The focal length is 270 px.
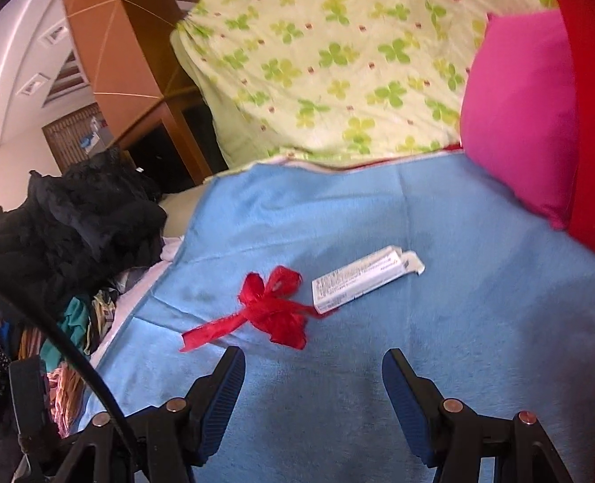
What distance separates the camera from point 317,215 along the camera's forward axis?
49.7cm

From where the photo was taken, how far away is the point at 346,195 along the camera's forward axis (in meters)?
0.53

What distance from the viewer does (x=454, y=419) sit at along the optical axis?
59 millimetres

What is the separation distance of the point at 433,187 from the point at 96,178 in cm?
107.9

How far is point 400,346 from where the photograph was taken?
0.21 meters

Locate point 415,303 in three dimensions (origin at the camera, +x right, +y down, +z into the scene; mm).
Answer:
(116, 59, 246)

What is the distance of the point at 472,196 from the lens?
365 millimetres

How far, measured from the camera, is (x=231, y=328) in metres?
0.30

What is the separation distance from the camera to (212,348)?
315mm

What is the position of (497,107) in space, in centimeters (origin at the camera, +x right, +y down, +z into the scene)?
(29.5, -21.9, 29.7)

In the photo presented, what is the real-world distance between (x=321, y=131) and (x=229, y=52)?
1.692 feet

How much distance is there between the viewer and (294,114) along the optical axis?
792 mm

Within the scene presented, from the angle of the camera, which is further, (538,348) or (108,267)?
(108,267)

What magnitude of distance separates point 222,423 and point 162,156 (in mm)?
1128

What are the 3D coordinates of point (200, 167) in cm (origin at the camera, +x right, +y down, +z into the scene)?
(-36.9, -29.2, 97.7)

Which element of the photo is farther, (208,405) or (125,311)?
(125,311)

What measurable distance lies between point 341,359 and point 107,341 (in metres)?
0.53

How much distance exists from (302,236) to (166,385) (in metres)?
0.31

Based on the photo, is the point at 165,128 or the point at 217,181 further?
the point at 165,128

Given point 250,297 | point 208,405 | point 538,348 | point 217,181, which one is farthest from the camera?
point 217,181

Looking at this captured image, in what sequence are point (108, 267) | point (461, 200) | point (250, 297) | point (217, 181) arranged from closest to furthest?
point (250, 297) < point (461, 200) < point (108, 267) < point (217, 181)

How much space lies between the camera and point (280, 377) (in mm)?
241

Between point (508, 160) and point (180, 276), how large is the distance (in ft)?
2.07
